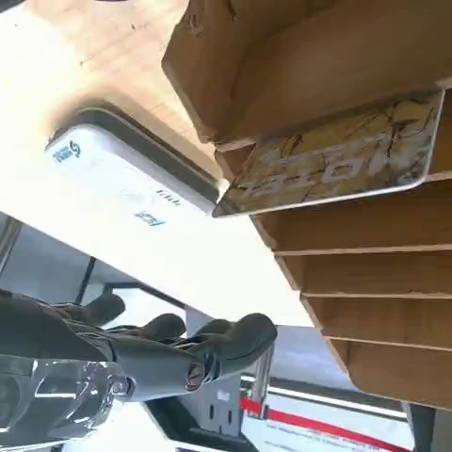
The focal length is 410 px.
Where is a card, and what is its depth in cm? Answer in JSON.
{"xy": [333, 160], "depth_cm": 10.0}
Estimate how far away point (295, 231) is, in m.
0.16
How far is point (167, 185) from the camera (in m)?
0.29
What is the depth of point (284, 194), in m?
0.10
